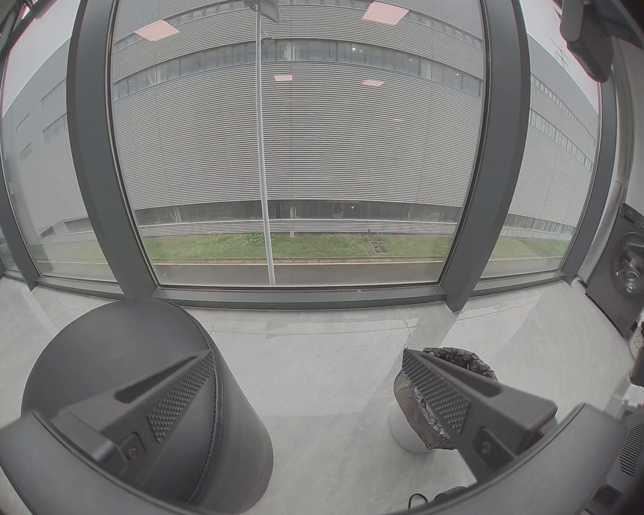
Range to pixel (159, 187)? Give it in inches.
22.9 in.
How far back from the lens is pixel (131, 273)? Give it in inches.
24.3 in.
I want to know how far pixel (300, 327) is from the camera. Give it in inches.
29.5 in.
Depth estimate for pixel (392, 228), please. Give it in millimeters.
775 mm.
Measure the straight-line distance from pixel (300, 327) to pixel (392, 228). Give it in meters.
0.535 m.
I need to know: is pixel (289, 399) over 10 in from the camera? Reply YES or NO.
YES.
